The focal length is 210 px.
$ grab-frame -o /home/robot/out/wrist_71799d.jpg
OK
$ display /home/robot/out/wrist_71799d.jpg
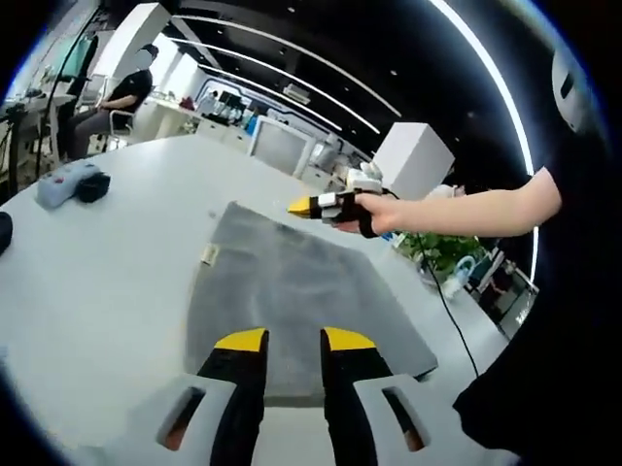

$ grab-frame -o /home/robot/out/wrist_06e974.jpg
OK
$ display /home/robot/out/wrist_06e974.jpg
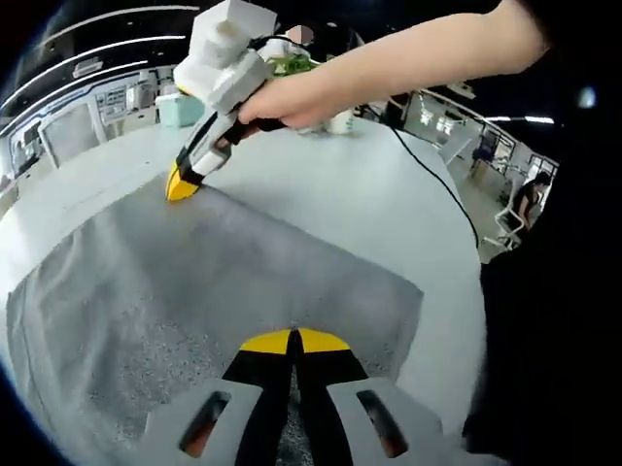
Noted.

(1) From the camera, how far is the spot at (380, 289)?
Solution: Roughly 15.4 cm from the viewpoint.
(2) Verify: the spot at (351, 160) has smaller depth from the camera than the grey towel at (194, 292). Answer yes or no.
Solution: No.
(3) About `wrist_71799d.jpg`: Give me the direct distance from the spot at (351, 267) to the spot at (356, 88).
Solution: Close to 444.0 cm.
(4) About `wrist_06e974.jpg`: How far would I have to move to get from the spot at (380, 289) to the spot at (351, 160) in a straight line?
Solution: My estimate is 33.5 cm.
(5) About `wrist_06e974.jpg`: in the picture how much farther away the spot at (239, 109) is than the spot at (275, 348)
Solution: 7.1 cm behind.
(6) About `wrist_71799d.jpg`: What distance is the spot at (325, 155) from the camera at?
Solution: Roughly 347.8 cm from the viewpoint.
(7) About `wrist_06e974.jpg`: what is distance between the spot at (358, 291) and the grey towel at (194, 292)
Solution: About 12.1 cm apart.
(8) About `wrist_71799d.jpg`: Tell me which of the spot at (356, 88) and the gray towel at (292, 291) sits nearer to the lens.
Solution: Closer: the gray towel at (292, 291)
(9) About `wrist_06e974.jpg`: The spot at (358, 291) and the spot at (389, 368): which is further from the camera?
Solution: It's the spot at (358, 291).
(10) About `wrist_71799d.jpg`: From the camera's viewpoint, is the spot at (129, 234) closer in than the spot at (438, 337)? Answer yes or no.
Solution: Yes.
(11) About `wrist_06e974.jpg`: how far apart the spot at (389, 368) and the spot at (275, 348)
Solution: Looks like 7.8 cm.
